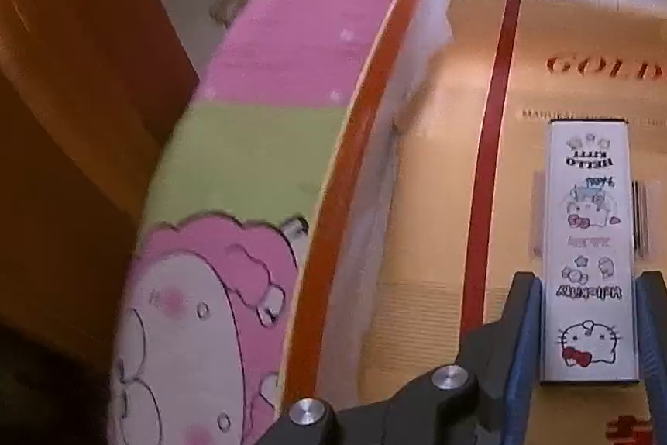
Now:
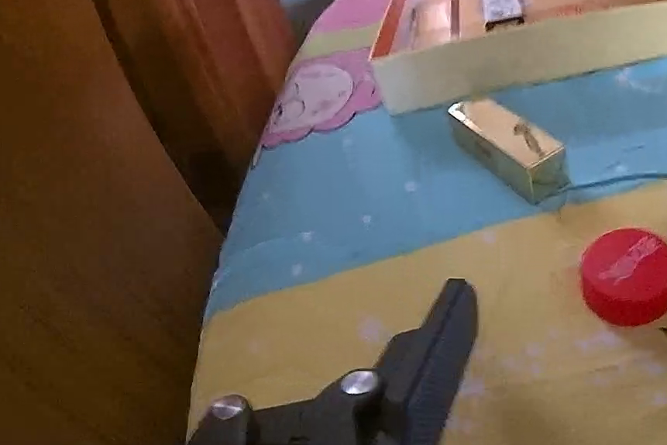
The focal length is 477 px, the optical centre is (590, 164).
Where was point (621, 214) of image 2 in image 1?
out of view
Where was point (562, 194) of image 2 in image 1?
out of view
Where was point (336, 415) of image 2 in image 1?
on the gripper
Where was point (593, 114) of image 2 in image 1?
out of view
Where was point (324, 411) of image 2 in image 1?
on the gripper
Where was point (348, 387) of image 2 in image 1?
on the gripper
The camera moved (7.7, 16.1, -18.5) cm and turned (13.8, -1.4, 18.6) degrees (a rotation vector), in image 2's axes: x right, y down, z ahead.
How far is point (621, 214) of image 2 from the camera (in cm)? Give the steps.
Same point in image 1: out of view, so can't triangulate
Estimated depth ≈ 16.9 cm
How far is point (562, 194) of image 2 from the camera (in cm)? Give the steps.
Same point in image 1: out of view, so can't triangulate
Estimated depth ≈ 17.9 cm
